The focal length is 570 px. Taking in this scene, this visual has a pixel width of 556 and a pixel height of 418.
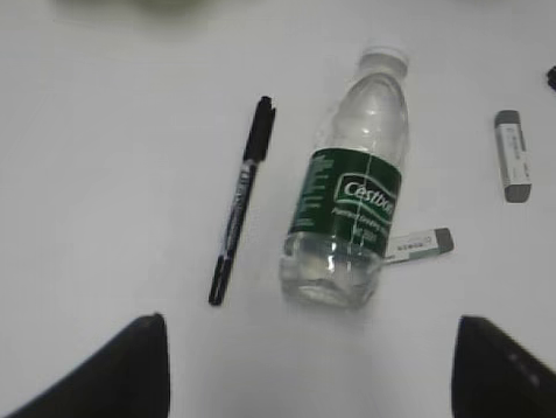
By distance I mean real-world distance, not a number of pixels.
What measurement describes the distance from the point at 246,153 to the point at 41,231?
5.22 inches

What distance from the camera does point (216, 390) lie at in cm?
33.5

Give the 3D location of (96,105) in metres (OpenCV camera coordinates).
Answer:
(-0.118, -0.067, 0.380)

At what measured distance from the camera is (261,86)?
396mm

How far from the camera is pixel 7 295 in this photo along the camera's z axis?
340 millimetres

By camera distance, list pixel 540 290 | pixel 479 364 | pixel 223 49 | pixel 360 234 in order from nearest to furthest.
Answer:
pixel 479 364 < pixel 360 234 < pixel 540 290 < pixel 223 49

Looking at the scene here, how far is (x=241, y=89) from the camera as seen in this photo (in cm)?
39.4

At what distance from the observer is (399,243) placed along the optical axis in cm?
36.2

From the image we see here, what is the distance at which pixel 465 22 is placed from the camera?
0.429 metres

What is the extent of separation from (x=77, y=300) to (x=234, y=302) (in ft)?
0.300

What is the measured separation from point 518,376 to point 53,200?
0.322 meters

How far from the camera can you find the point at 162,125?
38.0 centimetres

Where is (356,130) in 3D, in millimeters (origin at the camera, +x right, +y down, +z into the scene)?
(46, -46, 333)

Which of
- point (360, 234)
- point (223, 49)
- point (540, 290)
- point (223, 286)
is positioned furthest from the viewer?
point (223, 49)

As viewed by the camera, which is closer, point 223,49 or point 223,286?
point 223,286

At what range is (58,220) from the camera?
35.5 cm

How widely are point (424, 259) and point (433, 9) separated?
0.634 feet

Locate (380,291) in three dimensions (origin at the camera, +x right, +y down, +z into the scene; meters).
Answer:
(0.065, 0.052, 0.362)

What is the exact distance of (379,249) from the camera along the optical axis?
1.048 ft

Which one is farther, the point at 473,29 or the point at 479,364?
the point at 473,29

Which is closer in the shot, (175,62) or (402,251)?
(402,251)

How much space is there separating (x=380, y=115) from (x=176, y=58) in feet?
0.492

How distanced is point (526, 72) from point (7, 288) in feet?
1.244
